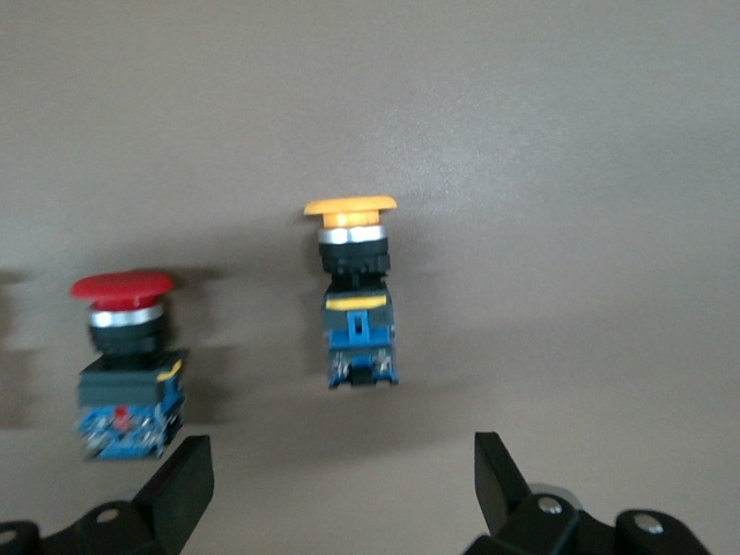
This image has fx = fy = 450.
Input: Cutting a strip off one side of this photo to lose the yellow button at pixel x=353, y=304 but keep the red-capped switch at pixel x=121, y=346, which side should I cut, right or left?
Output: right
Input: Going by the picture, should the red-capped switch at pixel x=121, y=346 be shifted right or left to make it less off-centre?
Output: right
